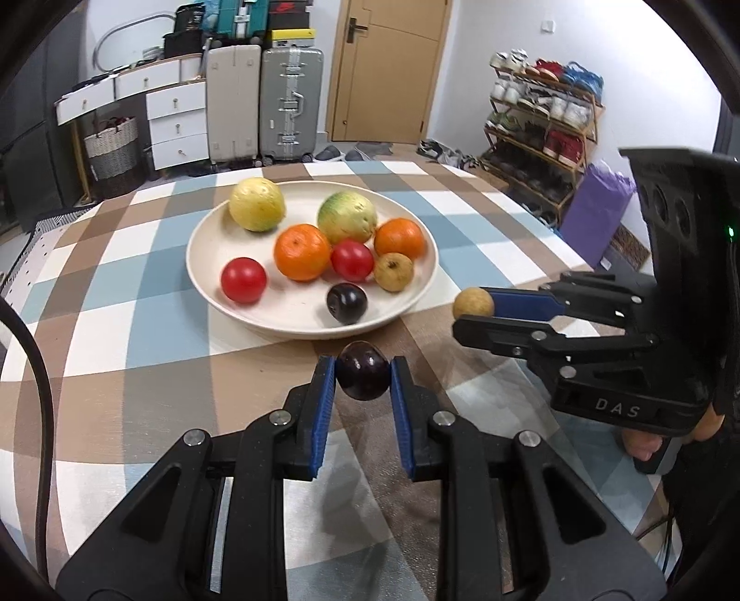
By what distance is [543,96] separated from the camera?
1023 mm

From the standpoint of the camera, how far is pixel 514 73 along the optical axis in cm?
106.6

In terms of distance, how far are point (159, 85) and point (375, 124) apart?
1.660 m

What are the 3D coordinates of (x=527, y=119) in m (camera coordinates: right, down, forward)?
(0.987, -1.008, 1.256)

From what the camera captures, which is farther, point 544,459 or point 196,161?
point 196,161

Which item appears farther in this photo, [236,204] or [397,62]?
[397,62]

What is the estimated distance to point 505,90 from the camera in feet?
3.803

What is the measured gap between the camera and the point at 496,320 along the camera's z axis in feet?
0.441

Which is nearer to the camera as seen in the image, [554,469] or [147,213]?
[554,469]

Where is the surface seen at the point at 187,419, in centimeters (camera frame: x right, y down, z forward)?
(-9.7, 7.2, 12.3)

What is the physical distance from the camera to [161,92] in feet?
3.044

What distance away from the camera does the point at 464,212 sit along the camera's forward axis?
0.347m

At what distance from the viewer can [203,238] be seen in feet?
0.676

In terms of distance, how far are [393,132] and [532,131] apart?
1249 millimetres

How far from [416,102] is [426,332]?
245.9 cm

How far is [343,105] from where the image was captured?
6.073ft

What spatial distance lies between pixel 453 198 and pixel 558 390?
13.38 inches

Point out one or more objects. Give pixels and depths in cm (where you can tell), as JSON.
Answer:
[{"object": "dark plum", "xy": [362, 381], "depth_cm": 11.3}, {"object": "cream plate", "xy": [287, 312], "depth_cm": 18.5}, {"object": "small tan fruit", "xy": [393, 272], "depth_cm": 19.6}, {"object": "table stand suitcases", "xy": [263, 101], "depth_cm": 124.3}, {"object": "black cable", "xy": [41, 393]}, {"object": "shoe rack", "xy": [541, 138], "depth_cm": 116.7}]
